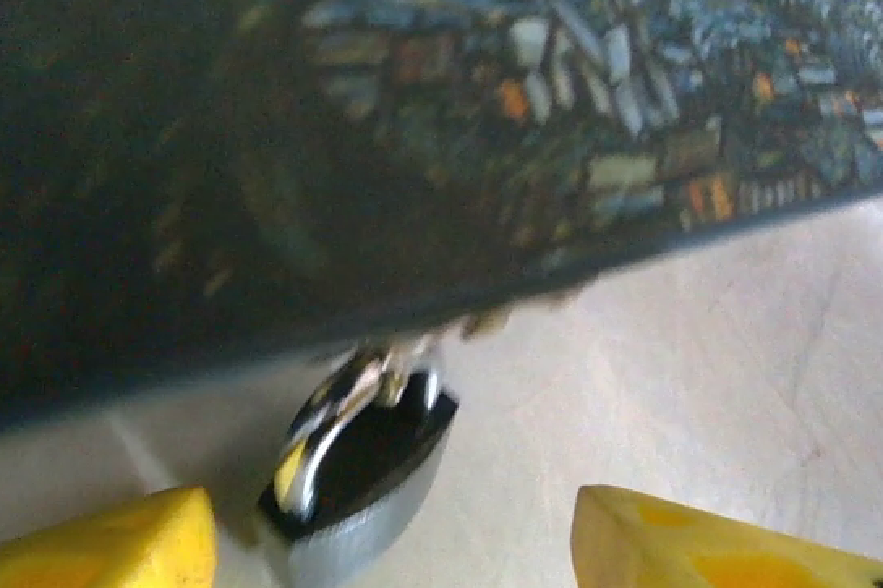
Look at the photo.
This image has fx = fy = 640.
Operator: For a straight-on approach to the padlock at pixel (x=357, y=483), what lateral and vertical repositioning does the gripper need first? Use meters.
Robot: Left: 0.005 m; up: 0.014 m.
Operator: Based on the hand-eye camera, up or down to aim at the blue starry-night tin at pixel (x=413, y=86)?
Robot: Up.
